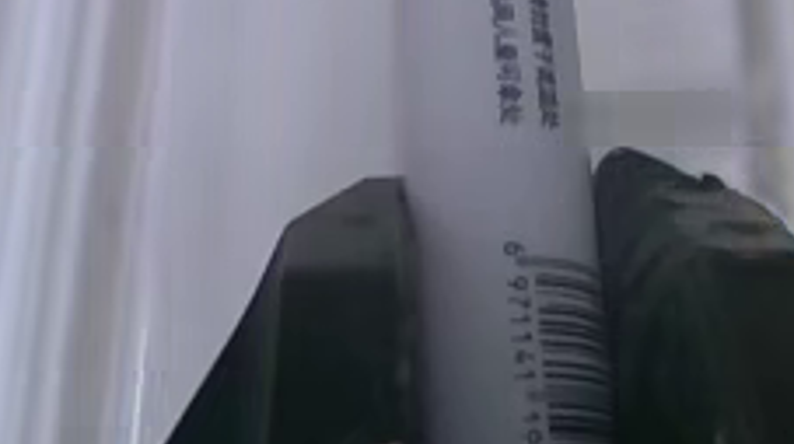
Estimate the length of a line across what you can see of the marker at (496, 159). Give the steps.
True size ≈ 1.3 cm
Edge pixels: (405, 165), (587, 154)
Size in the image = √((587 − 405)² + (165 − 154)²) = 182 px
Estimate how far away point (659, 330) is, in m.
0.078
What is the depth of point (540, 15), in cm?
10.2
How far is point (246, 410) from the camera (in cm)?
7.1
